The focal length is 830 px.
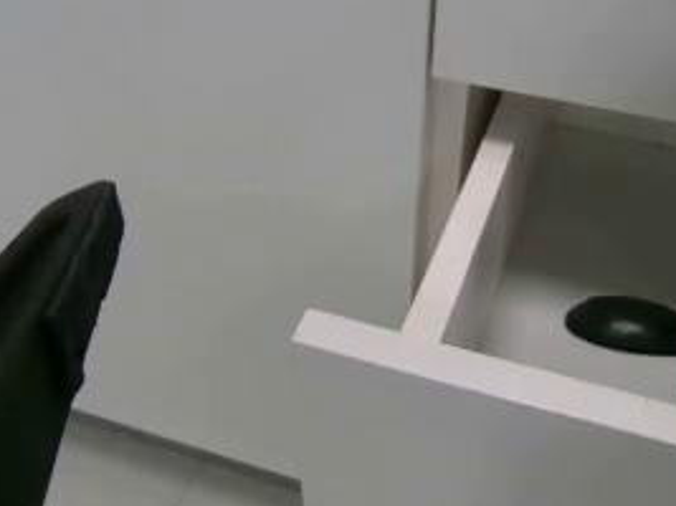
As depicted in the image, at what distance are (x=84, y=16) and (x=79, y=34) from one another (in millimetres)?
14

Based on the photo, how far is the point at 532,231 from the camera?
59.6 centimetres

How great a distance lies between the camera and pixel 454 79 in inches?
17.29

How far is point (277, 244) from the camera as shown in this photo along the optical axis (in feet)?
1.819

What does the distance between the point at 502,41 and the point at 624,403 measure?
0.679 ft

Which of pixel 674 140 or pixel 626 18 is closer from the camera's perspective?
pixel 626 18

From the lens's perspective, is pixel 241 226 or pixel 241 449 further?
pixel 241 449

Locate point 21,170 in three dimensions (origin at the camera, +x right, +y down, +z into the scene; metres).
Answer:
(-0.222, -0.057, 0.595)

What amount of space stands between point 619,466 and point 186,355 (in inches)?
16.92

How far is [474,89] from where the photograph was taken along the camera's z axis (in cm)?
45.3

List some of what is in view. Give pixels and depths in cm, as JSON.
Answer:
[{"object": "drawer", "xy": [560, 421], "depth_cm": 28.6}]

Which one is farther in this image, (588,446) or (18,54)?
(18,54)

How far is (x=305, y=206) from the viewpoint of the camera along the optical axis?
1.725 ft

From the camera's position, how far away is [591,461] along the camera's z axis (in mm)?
296

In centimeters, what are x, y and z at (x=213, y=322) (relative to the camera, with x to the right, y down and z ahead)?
(-9.3, 5.2, 62.6)

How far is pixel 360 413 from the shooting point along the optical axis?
321mm

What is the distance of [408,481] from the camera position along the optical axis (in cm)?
34.4

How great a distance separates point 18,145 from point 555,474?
1.428ft
